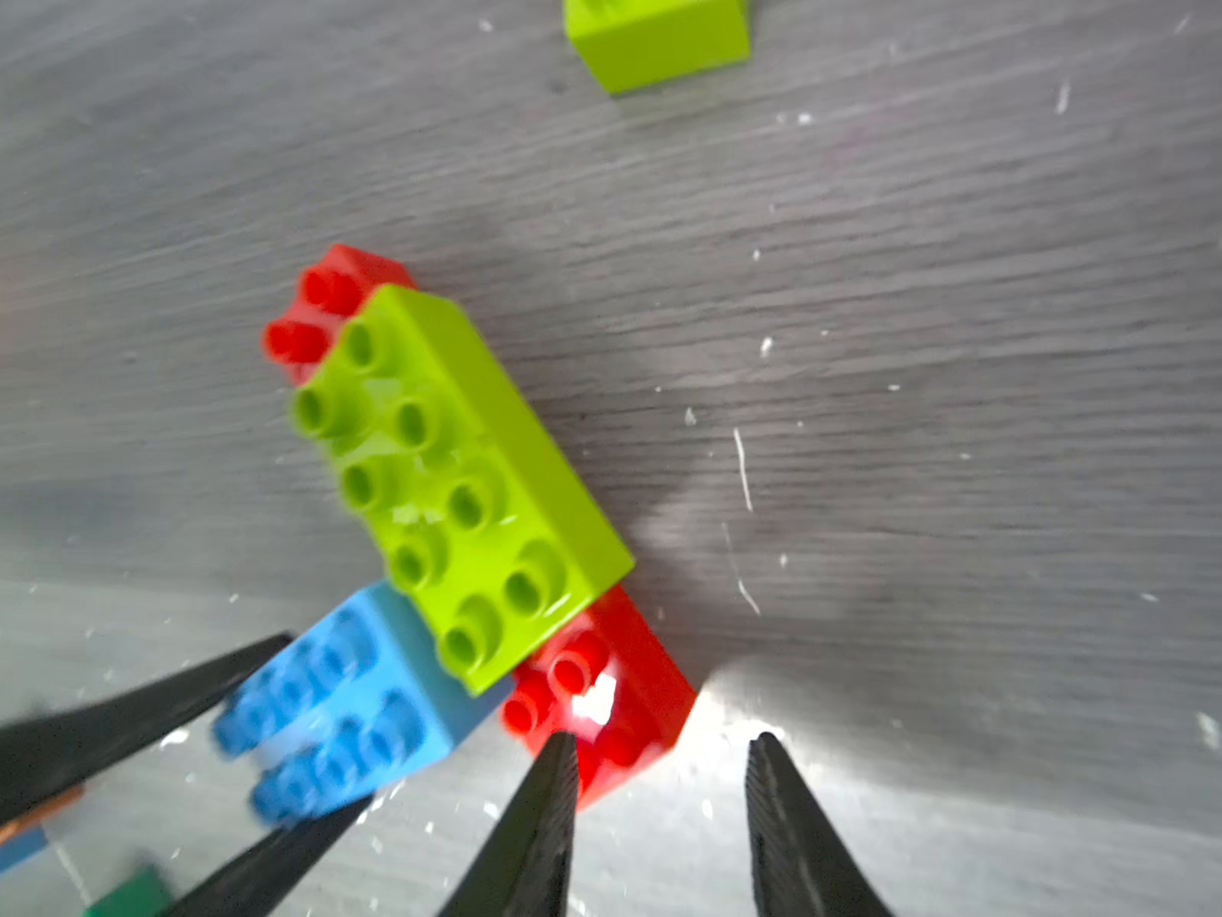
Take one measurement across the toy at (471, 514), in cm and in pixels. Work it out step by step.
Real size ≈ 6.4 cm
Edges: (343, 328), (553, 633)
Apparent size = √((553 - 343)² + (633 - 328)²) = 370 px
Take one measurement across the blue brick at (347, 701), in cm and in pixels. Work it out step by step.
Real size ≈ 3.3 cm
Edges: (298, 639), (406, 775)
Apparent size = √((406 - 298)² + (775 - 639)²) = 174 px
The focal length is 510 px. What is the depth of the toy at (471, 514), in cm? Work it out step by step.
Distance from the camera = focal length × real size / apparent size = 510 × 6.4 / 370 = 8.8 cm
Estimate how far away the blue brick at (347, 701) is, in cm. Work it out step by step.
Distance from the camera = focal length × real size / apparent size = 510 × 3.3 / 174 = 9.7 cm
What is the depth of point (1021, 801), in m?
0.101
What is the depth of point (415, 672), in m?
0.097
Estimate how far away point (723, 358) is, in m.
0.111
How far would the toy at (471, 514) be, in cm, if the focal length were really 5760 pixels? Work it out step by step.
Distance from the camera = focal length × real size / apparent size = 5760 × 6.4 / 370 = 99.6 cm
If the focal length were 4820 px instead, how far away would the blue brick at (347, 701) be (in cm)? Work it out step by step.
Distance from the camera = focal length × real size / apparent size = 4820 × 3.3 / 174 = 91.4 cm
